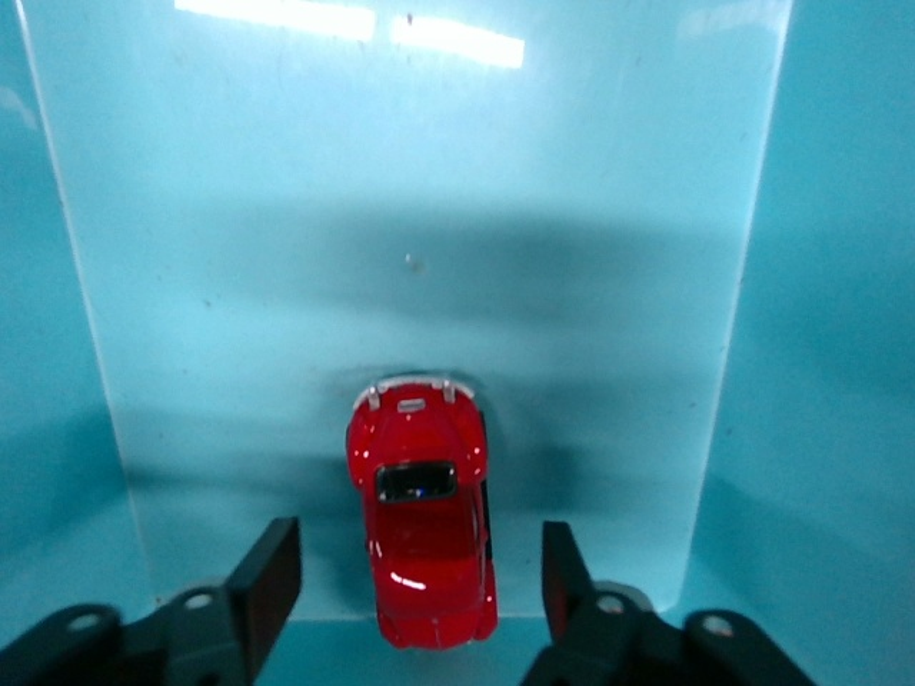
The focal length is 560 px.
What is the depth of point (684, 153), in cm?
17.4
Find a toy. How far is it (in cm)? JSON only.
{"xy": [423, 522], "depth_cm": 17.7}
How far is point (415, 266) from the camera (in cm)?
18.2
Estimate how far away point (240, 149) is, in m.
0.167
